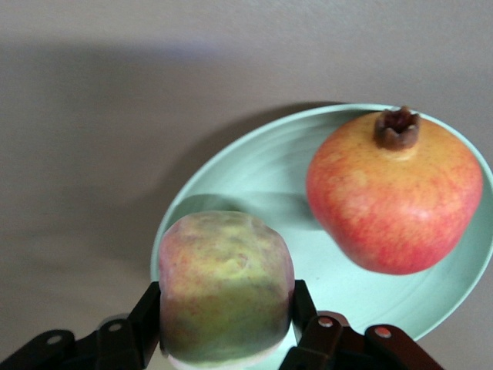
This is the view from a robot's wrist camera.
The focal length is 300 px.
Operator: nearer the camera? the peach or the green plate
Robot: peach
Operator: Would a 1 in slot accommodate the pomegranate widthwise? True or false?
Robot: False.
